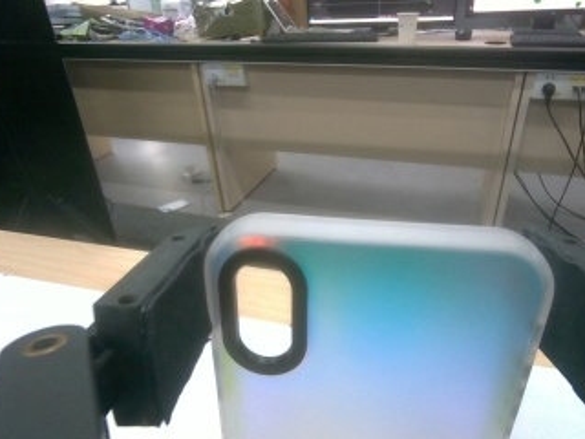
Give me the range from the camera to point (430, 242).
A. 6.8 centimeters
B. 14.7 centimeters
A
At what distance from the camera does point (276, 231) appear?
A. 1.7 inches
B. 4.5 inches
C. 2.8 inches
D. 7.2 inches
C
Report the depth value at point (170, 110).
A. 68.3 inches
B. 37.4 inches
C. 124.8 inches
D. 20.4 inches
A
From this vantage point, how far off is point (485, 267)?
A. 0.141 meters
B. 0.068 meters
B
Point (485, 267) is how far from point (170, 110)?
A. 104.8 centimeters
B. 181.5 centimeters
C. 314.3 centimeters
B
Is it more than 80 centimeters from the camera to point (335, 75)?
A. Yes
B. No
A
